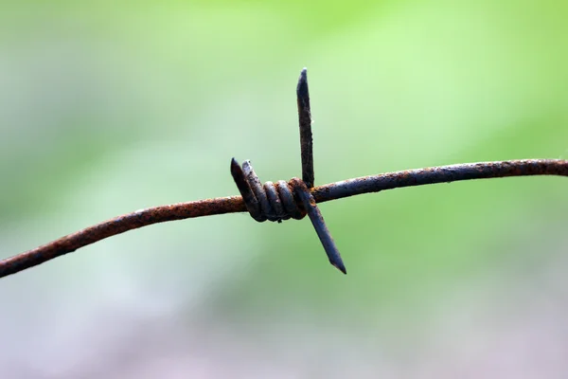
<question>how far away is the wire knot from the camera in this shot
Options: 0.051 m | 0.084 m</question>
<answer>0.084 m</answer>
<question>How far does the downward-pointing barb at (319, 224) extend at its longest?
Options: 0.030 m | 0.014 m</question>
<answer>0.014 m</answer>
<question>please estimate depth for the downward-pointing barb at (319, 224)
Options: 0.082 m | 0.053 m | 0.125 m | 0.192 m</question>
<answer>0.082 m</answer>
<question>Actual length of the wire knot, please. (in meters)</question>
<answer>0.011 m</answer>
